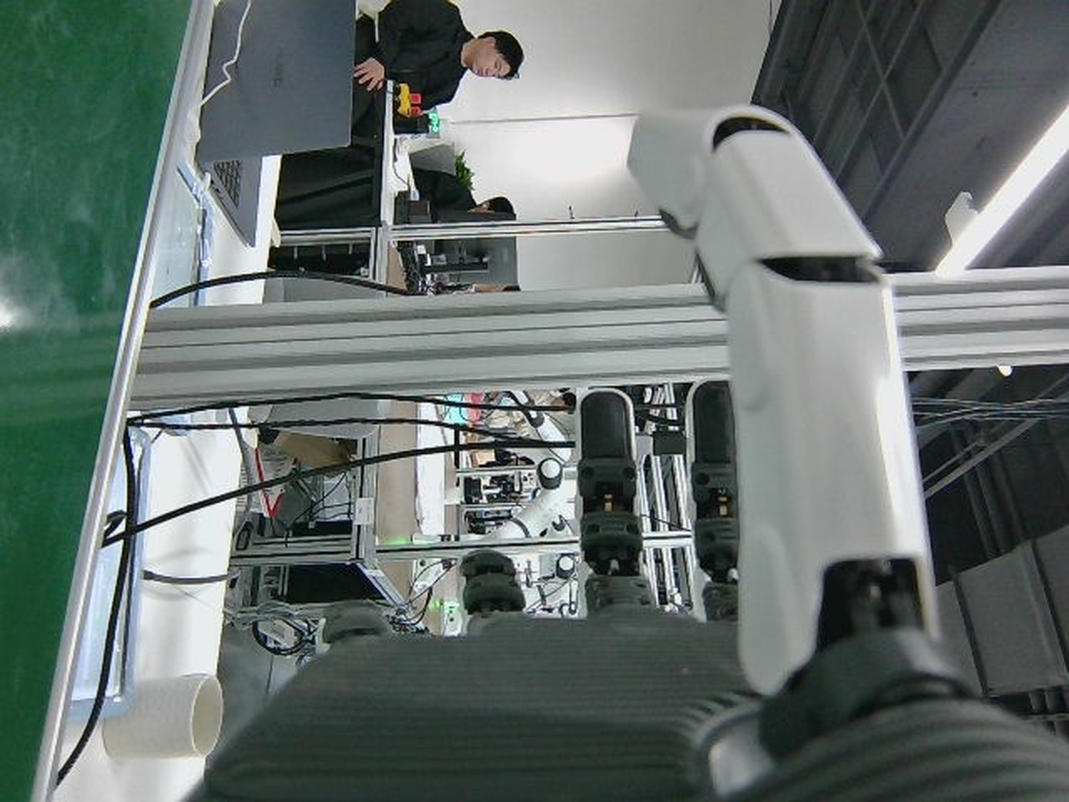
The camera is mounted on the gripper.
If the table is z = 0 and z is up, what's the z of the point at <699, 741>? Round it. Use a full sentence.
Relative to the table, the height of the point at <699, 741> is 0.18 metres.

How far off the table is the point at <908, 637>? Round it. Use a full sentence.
The point at <908, 637> is 0.20 metres above the table.

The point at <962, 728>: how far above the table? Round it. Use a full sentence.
Measured up from the table, the point at <962, 728> is at 0.20 metres.

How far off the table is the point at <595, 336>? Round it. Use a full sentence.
Measured up from the table, the point at <595, 336> is at 0.23 metres.

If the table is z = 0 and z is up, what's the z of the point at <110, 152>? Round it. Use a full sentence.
Measured up from the table, the point at <110, 152> is at 0.00 metres.

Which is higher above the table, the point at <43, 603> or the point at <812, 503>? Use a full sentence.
Of the point at <43, 603> and the point at <812, 503>, the point at <812, 503> is higher.

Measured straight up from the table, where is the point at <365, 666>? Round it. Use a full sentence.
Measured up from the table, the point at <365, 666> is at 0.14 metres.

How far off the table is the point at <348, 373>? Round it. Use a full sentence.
Measured up from the table, the point at <348, 373> is at 0.08 metres.

